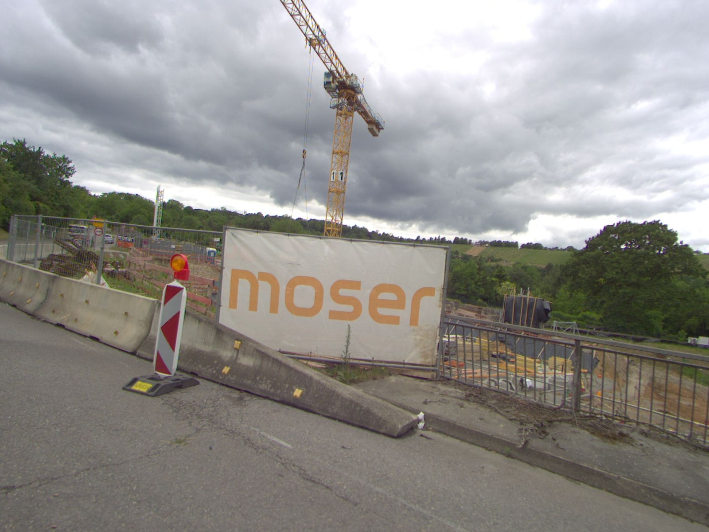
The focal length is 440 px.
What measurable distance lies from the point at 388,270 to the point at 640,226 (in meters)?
86.9

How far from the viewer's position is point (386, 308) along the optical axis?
21.5 feet

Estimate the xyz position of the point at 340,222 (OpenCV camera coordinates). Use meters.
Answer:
(-1.90, -5.63, 58.77)

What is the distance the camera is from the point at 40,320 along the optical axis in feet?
26.9

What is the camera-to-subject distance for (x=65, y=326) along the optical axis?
766 centimetres

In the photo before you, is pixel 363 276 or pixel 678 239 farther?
pixel 678 239

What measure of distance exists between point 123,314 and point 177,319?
8.54 ft

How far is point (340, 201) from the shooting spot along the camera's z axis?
58392 mm

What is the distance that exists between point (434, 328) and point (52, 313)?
22.7 feet

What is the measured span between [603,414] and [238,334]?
32.2m

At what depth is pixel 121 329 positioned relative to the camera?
699cm

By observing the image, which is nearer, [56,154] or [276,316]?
[276,316]

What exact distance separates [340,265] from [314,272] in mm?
401

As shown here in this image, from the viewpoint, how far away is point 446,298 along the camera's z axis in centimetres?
661

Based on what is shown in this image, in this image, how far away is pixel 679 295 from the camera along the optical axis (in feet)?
244

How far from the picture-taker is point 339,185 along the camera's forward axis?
59.6 meters

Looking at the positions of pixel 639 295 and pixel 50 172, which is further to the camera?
pixel 639 295

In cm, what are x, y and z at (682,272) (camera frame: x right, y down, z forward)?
(5521, 115, 7400)

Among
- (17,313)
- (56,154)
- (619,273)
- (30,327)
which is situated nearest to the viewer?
(30,327)

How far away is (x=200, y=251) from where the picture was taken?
6156 cm

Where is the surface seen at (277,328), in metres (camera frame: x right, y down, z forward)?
(-1.17, 0.91, 6.61)

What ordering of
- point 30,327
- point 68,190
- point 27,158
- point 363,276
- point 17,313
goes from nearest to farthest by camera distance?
1. point 363,276
2. point 30,327
3. point 17,313
4. point 27,158
5. point 68,190

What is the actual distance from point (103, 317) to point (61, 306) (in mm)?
1470
